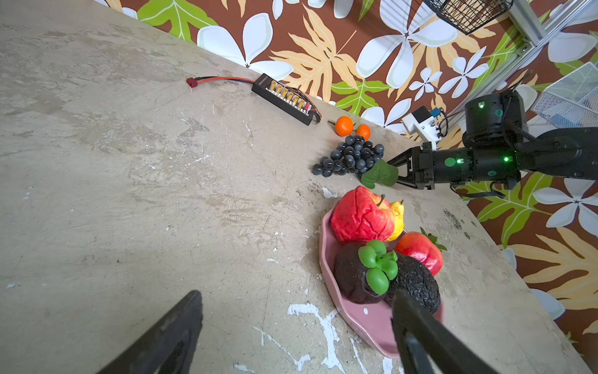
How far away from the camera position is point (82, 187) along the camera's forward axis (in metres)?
0.187

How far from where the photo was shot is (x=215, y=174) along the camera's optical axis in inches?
10.40

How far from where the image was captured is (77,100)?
235 millimetres

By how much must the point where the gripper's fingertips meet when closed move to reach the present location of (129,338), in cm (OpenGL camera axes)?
(-11.7, -5.0, -5.1)

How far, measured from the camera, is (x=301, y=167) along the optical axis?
0.357 m

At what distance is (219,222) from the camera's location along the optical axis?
0.228 meters

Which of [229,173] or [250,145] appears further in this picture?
[250,145]

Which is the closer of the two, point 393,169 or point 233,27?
point 393,169

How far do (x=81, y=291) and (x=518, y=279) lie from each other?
777 millimetres

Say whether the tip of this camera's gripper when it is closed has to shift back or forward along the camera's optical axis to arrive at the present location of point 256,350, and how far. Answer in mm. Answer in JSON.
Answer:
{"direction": "forward", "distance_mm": 81}

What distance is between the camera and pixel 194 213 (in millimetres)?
221

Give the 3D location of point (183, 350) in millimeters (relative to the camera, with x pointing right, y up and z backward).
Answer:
(-44, -60, -82)

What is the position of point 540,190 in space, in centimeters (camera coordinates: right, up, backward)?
(65.2, -1.4, -56.0)

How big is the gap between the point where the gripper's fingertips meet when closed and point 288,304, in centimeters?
13.3

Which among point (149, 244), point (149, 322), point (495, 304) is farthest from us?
point (495, 304)

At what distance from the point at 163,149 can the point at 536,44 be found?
962 mm

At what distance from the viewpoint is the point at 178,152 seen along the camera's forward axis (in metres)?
0.257

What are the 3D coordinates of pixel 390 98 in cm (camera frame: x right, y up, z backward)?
(29.7, 26.1, -67.1)

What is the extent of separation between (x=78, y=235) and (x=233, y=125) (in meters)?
0.225

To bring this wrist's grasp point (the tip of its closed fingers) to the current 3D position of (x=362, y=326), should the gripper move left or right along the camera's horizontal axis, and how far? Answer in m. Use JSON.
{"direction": "right", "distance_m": 0.064}

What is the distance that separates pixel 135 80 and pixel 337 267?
35.6 cm

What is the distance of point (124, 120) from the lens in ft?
0.817

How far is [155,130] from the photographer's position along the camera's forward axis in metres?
0.260

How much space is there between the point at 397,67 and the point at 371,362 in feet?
2.153

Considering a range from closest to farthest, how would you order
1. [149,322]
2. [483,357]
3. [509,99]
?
1. [149,322]
2. [483,357]
3. [509,99]

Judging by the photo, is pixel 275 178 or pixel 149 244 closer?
pixel 149 244

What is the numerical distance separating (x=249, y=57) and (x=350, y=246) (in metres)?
0.487
